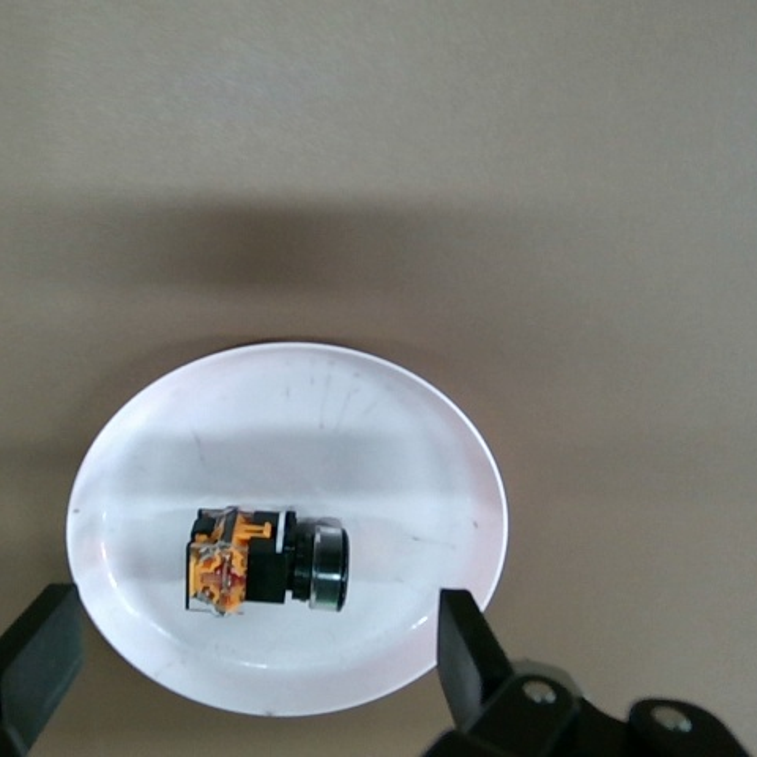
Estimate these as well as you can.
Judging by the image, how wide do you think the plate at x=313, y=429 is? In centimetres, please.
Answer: 18.5 centimetres
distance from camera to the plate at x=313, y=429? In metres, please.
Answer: 0.257 metres
